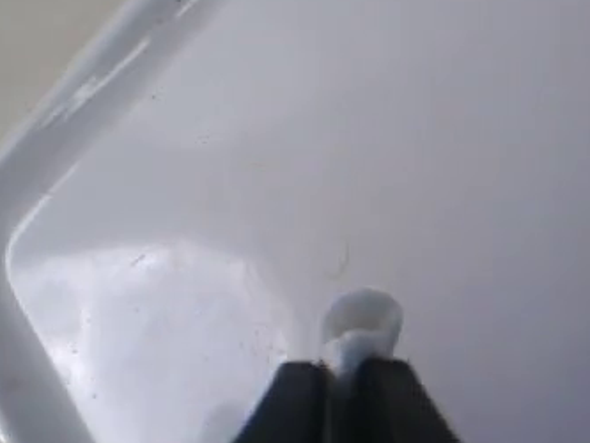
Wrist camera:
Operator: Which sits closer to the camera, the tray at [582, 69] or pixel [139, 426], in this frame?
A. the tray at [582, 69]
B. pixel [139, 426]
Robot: A. the tray at [582, 69]
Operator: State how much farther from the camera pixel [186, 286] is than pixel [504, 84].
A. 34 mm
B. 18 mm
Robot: A. 34 mm
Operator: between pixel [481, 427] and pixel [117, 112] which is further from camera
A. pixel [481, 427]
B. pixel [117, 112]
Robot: B. pixel [117, 112]
